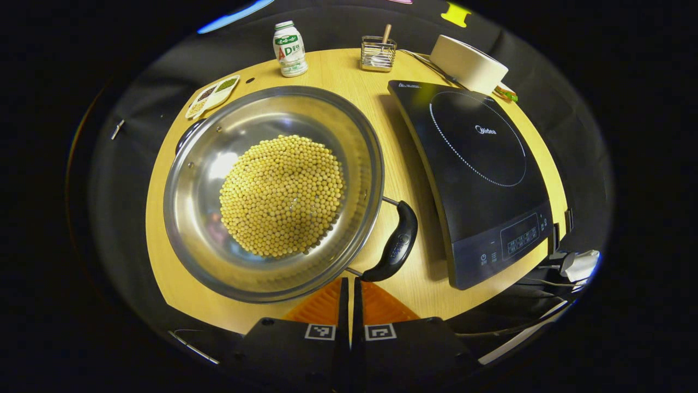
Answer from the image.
Looking at the spot at column 487, row 252 and the cooktop at column 479, row 174, what sits nearer the lens is the spot at column 487, row 252.
Seen from the camera, the pot at column 272, row 191 lies at a depth of 8.0 inches.
From the lens, the spot at column 434, row 162 is about 7.0 inches away.
Measured from the camera, the spot at column 426, row 99 is 7.9 inches away.
